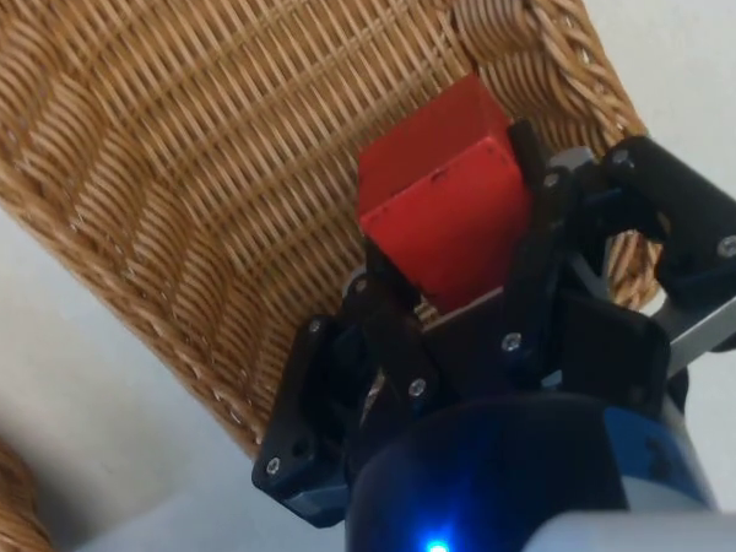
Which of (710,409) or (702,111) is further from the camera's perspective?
(710,409)

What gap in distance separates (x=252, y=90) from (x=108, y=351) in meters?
0.15

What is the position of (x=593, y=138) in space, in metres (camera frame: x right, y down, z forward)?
(0.080, -0.049, 0.269)

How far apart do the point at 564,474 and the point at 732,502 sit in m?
0.40

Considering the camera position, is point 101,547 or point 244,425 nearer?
point 244,425

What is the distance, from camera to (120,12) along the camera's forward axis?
0.898 feet

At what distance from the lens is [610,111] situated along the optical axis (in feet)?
0.84

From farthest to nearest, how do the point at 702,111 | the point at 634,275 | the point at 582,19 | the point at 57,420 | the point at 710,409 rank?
the point at 710,409 > the point at 57,420 > the point at 702,111 > the point at 634,275 > the point at 582,19

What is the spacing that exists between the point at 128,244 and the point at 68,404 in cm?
13.1

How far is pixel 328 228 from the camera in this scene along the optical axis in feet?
1.04

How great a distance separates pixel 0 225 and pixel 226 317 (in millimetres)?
103

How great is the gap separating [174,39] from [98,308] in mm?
129

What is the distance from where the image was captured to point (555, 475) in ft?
0.35

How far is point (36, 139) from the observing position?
0.835 feet

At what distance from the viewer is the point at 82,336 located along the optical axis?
34.7 centimetres

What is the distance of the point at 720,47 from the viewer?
310 millimetres

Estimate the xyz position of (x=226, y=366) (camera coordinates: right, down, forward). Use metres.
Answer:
(-0.056, 0.036, 0.296)

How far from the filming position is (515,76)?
276 mm

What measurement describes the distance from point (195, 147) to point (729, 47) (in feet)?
0.72

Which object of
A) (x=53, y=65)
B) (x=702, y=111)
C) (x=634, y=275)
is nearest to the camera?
(x=53, y=65)

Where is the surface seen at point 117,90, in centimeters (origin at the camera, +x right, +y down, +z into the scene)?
(-9.4, -7.0, 28.5)

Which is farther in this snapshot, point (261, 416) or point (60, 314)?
point (60, 314)

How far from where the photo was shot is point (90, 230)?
0.855ft
